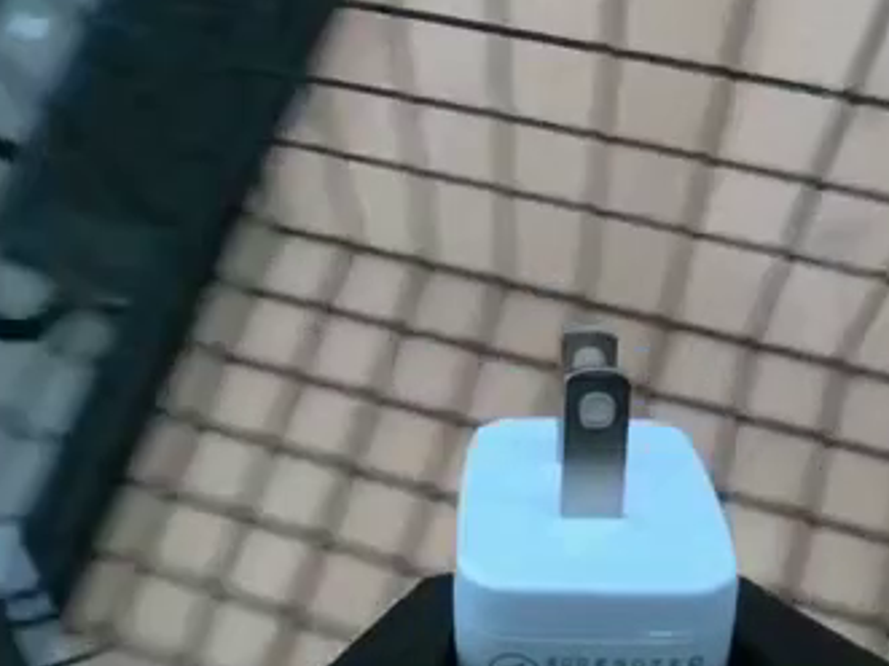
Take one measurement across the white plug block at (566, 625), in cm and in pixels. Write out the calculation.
Real span ≈ 2.6 cm
Edge pixels: (455, 625), (734, 625)
Apparent span = 734 − 455 = 279 px
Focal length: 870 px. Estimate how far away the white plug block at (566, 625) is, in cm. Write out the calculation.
Depth = focal length × real span ÷ apparent span = 870 × 2.6 ÷ 279 = 8.1 cm
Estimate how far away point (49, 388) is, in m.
0.31
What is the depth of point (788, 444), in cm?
27.2
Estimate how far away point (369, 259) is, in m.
0.31
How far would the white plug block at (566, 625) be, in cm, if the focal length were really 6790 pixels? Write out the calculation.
Depth = focal length × real span ÷ apparent span = 6790 × 2.6 ÷ 279 = 63.3 cm
